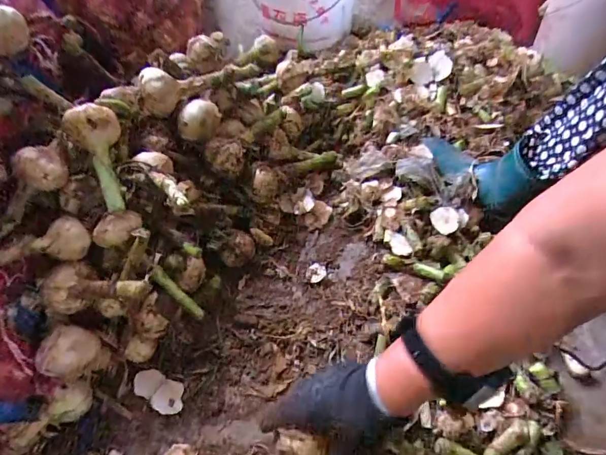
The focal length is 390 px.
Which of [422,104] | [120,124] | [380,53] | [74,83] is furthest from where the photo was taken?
[380,53]

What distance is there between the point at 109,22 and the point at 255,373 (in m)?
0.646

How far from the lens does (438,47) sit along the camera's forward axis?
0.739 m

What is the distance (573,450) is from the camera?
0.439 metres

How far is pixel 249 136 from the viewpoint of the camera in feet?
1.972

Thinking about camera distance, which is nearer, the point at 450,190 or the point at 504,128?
the point at 450,190

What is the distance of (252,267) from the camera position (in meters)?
0.583

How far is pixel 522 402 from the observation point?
1.457 feet

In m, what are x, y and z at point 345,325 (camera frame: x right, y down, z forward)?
(0.057, 0.132, 0.525)

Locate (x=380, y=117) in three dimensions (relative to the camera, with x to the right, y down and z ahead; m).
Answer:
(0.140, -0.198, 0.702)

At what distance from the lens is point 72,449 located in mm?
462

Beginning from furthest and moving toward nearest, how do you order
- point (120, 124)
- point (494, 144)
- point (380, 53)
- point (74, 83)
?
point (380, 53) → point (494, 144) → point (74, 83) → point (120, 124)

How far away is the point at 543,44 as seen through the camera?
79.4 cm

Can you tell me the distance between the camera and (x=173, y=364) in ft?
1.713

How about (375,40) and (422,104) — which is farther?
(375,40)

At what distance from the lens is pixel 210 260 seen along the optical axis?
566 mm

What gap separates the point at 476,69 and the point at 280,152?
39.9cm

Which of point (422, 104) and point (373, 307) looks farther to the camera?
point (422, 104)

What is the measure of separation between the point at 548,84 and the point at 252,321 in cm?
71.2

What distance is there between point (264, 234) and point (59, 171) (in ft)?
0.919

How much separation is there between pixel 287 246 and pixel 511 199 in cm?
32.6

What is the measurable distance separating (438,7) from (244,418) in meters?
1.172

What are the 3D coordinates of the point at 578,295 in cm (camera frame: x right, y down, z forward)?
(19.5, 4.8, 27.5)
